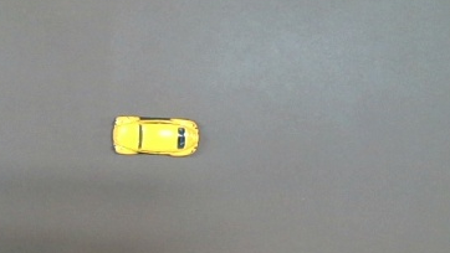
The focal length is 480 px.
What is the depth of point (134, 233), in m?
0.640
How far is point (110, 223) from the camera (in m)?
0.639
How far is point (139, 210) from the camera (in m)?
0.634
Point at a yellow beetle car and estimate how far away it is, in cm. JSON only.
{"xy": [138, 135], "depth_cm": 58.5}
